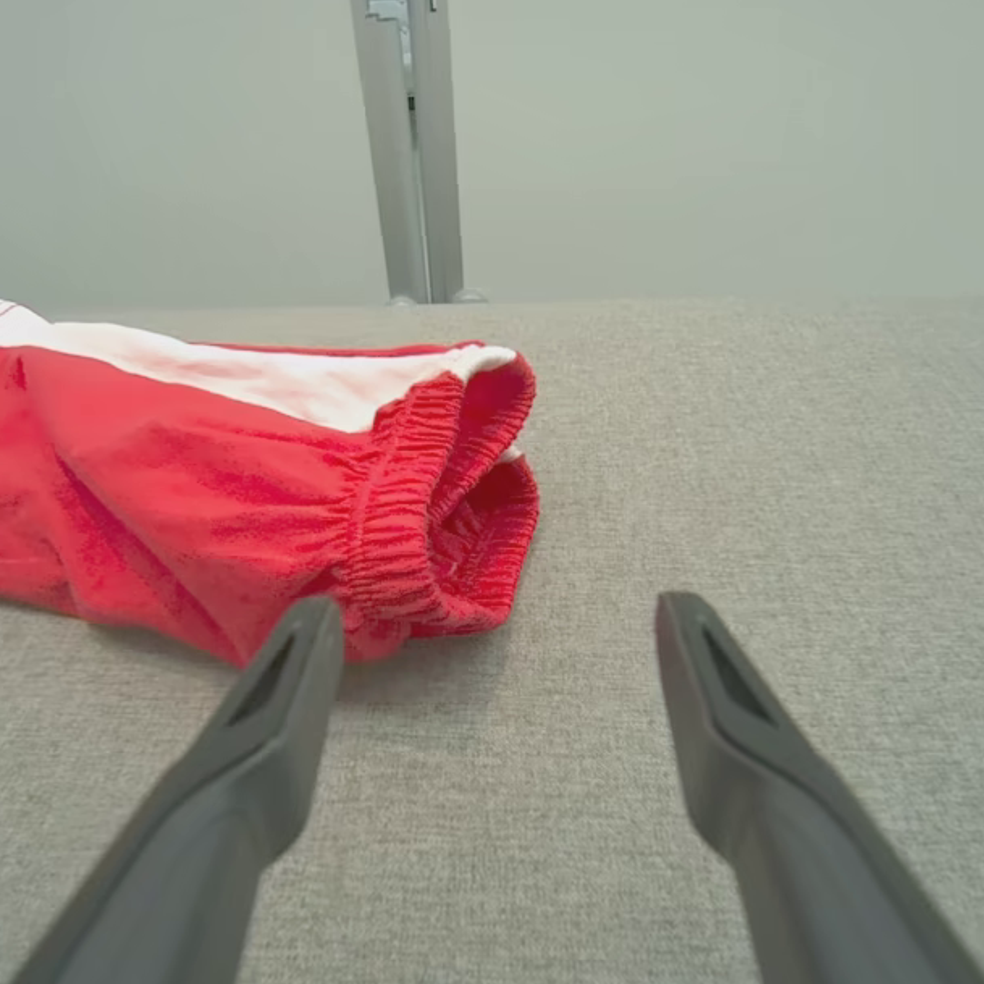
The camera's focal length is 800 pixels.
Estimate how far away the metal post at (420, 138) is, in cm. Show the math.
Actual size ≈ 6.1 cm
Edge pixels: (368, 143), (454, 135)
Size in the image = √((454 − 368)² + (143 − 135)²) = 86 px
Distance from the camera = focal length × actual size / size in the image = 800 × 6.1 / 86 = 56.7 cm
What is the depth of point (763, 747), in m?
0.08
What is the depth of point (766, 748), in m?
0.08
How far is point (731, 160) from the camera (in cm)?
58.7
